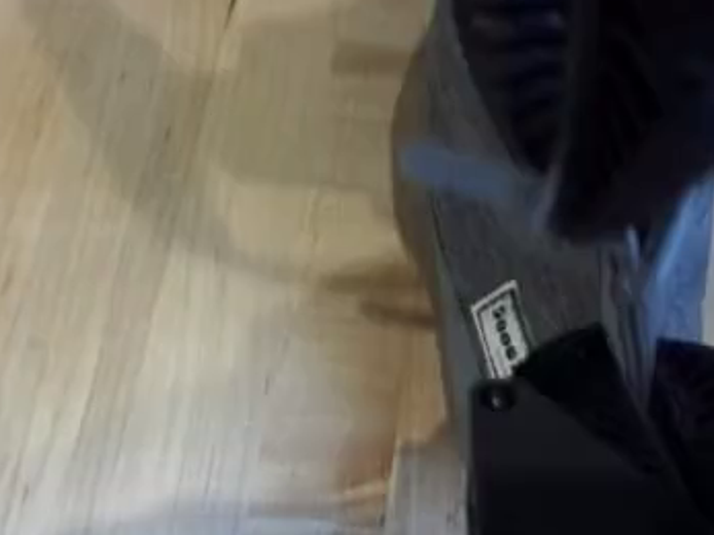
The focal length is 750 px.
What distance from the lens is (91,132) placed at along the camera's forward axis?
1.028ft

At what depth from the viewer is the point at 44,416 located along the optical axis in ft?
0.882

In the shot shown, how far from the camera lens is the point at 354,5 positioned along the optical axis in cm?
34.1

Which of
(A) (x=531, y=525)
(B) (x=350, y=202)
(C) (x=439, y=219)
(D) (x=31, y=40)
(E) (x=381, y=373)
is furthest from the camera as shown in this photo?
(D) (x=31, y=40)

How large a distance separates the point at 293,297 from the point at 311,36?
4.74 inches

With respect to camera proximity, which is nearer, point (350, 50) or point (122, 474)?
point (122, 474)

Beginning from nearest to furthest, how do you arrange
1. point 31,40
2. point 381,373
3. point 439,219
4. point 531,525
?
point 531,525
point 439,219
point 381,373
point 31,40

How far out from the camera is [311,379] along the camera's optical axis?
0.274 m

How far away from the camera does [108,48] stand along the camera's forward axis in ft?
1.081

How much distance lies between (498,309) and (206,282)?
0.117 m

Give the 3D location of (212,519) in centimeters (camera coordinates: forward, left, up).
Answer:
(25.5, 4.8, -8.5)

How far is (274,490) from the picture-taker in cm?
25.8

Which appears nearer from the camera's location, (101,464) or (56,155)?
(101,464)

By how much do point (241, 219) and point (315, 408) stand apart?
80 millimetres

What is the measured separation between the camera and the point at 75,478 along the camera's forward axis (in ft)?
0.855

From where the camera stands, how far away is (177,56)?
0.328 m

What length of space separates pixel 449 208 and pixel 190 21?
160 millimetres

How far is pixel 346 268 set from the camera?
0.955ft

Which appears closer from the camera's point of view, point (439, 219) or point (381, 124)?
point (439, 219)

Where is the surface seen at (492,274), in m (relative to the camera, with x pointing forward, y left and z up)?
(0.228, -0.042, -0.002)

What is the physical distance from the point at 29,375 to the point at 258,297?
0.081m

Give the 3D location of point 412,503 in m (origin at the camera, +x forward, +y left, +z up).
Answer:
(0.256, -0.019, -0.082)

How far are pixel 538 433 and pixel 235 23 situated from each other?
0.260 metres
